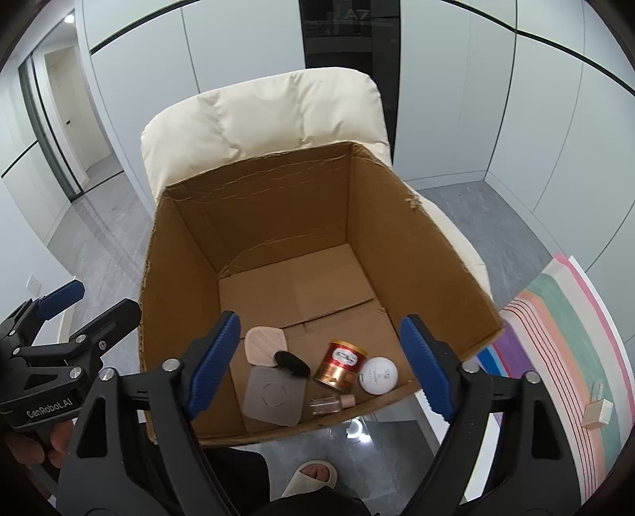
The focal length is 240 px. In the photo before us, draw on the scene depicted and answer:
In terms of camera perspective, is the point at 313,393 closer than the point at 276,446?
Yes

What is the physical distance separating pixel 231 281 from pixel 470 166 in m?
1.437

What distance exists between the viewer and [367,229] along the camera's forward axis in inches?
14.64

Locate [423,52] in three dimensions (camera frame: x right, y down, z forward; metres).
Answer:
(0.424, -0.795, 0.676)

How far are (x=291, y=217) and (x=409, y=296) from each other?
22.3cm

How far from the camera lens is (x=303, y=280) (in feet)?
1.422

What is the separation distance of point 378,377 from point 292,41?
0.936 metres

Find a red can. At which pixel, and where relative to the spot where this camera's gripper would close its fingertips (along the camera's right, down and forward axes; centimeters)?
[341, 365], offset (2.9, 11.2, 15.9)

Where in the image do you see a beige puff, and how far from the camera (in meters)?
(262, 345), 0.336 meters

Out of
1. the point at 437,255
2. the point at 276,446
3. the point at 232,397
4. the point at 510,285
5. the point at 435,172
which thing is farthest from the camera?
the point at 435,172

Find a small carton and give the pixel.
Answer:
(597, 412)

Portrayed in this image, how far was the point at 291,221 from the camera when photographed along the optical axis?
407 millimetres

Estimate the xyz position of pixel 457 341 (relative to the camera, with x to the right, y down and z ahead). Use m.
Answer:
(0.137, 0.091, 0.202)

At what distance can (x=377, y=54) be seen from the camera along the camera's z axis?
675mm

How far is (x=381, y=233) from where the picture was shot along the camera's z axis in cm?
32.5

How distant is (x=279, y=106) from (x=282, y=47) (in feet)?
1.380

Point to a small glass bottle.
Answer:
(330, 404)

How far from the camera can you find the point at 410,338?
100mm

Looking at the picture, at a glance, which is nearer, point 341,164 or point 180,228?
point 180,228

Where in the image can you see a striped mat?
(563, 337)

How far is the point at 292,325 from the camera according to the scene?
0.379 meters

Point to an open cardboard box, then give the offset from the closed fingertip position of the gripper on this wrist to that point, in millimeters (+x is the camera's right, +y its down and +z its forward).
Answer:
(397,222), offset (92, -69, 148)

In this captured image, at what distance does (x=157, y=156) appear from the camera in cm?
37.2
